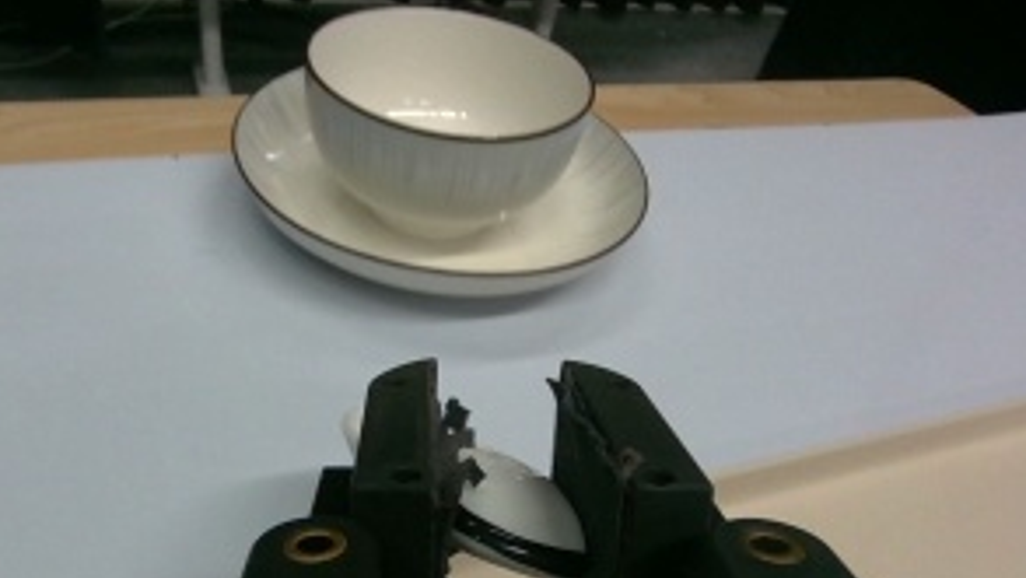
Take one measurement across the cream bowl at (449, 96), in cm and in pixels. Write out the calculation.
True size ≈ 10.0 cm
Opposite edges: (313, 122), (586, 122)
Size in the image = 586 - 313 = 273 px
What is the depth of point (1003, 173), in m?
0.47
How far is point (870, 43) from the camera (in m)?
1.32
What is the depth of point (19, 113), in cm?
39.9
